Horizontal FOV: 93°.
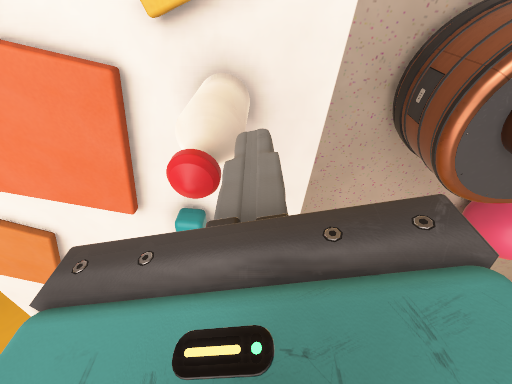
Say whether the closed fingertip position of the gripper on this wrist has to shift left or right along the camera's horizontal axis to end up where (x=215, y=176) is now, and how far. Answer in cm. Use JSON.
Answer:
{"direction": "left", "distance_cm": 3.1}

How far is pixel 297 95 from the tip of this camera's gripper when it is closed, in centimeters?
19.7

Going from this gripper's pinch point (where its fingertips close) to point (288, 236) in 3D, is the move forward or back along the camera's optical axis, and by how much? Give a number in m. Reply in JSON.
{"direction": "back", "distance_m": 0.088}

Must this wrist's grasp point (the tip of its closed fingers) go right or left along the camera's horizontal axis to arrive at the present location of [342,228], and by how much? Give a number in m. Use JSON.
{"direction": "right", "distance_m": 0.022}

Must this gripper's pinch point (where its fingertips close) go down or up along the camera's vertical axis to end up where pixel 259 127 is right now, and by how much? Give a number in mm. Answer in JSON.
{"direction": "up", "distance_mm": 62}

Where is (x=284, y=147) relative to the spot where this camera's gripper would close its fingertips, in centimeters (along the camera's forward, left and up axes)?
(21.3, -4.3, 3.7)

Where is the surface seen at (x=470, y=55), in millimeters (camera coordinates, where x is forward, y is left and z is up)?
(681, -605, 385)

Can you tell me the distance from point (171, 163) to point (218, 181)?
0.037 metres

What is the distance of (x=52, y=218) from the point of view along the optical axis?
1.601 ft

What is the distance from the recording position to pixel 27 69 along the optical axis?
286 millimetres

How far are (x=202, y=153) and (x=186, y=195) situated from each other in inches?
1.41

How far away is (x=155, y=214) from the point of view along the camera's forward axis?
1.534ft

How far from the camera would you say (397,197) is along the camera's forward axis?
141.7 cm

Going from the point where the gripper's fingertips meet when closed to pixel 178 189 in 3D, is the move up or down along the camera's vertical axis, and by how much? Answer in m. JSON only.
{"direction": "down", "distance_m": 0.027}

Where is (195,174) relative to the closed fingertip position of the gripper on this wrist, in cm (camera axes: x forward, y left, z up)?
(2.6, 4.4, -1.7)

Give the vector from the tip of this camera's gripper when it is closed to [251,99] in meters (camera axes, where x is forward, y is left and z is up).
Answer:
(0.169, 0.006, 0.093)

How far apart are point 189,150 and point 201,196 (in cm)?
3.7

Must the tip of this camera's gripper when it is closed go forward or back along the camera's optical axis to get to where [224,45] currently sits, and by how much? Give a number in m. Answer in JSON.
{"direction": "forward", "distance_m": 0.131}

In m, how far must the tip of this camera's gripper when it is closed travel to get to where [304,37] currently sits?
0.197

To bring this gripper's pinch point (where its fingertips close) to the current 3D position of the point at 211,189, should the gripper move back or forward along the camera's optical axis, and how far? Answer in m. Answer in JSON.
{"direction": "forward", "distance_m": 0.038}
